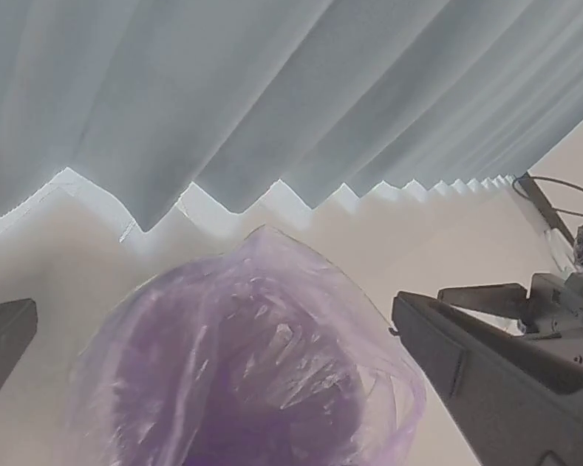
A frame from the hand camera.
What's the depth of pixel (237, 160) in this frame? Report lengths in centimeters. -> around 57.3 cm
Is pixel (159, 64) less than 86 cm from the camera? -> yes
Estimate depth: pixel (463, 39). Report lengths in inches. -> around 20.5 in
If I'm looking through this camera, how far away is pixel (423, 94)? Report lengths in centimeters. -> around 59.3 cm
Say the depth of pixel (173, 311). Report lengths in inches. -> around 10.6 in
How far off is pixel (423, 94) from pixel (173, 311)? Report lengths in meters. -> around 0.520 m
